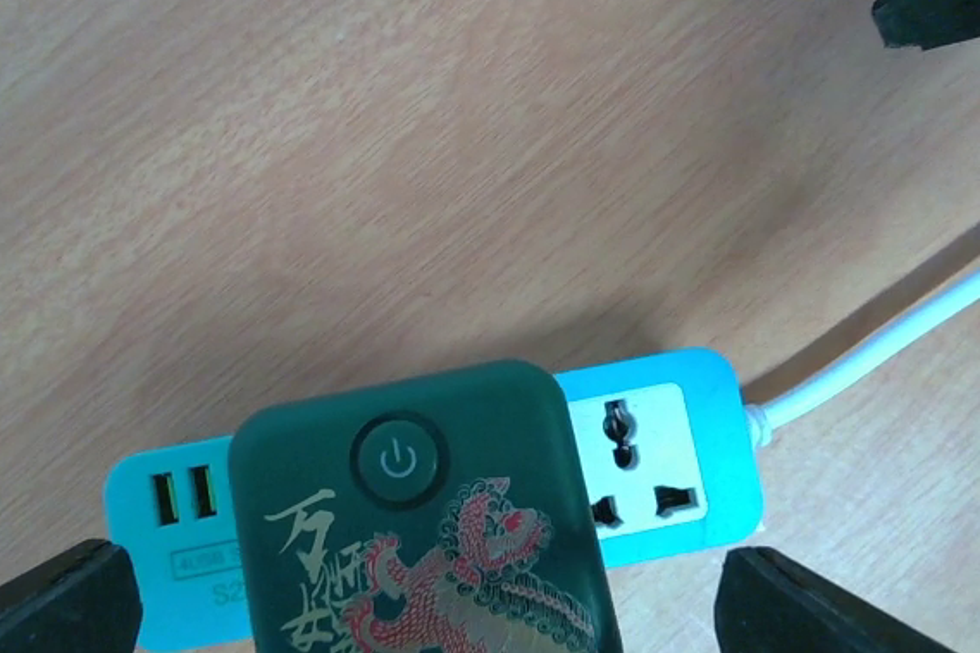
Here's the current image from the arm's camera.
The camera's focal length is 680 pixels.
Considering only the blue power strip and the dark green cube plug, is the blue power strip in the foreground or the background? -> the background
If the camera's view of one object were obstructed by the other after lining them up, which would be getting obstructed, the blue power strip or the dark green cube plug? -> the blue power strip
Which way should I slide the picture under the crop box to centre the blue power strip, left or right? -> left
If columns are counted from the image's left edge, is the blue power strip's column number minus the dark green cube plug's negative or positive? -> positive
